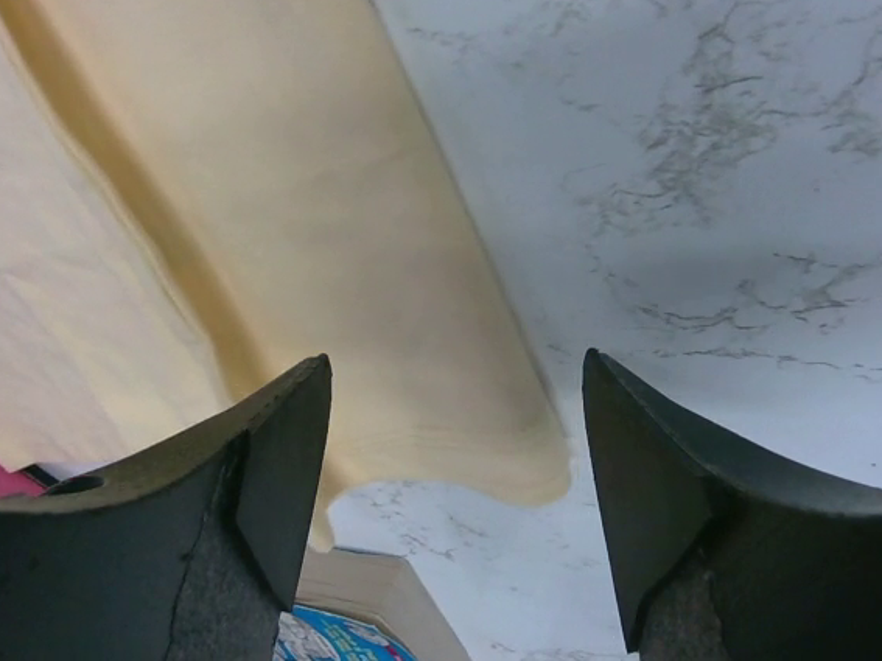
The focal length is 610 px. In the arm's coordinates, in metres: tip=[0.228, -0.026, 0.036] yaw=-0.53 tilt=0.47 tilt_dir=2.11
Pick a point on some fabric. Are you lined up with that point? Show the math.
Fabric: at (212, 58)
Spot straight below the gripper: (494, 305)
Error right in the image ≈ -0.079 m
Error up in the image ≈ 0.059 m
Image right, in the arm's axes = (cos(yaw), sin(yaw)) = (cos(-0.53), sin(-0.53)) = (0.863, -0.506)
Image up, in the arm's axes = (-sin(yaw), cos(yaw)) = (0.506, 0.863)
Move = error right * image right + error up * image up = -0.079 * (0.863, -0.506) + 0.059 * (0.506, 0.863) = (-0.038, 0.091) m
New position = tip + move = (0.228, -0.026) + (-0.038, 0.091) = (0.190, 0.065) m
Length of the move = sqrt((-0.038)^2 + 0.091^2) = 0.099 m
Lined up (within 0.02 m)? 0.099 >= 0.02, so no
